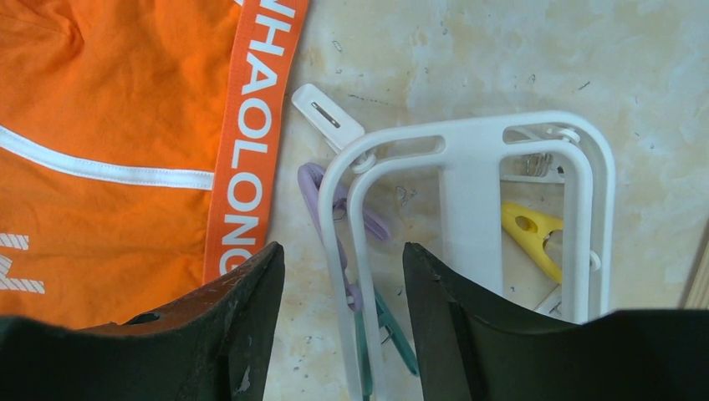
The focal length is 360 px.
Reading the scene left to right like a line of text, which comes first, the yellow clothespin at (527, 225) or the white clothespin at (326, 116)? the white clothespin
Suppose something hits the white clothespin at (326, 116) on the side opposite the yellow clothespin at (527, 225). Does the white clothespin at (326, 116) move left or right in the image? right
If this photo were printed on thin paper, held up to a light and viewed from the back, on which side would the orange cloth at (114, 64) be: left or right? right
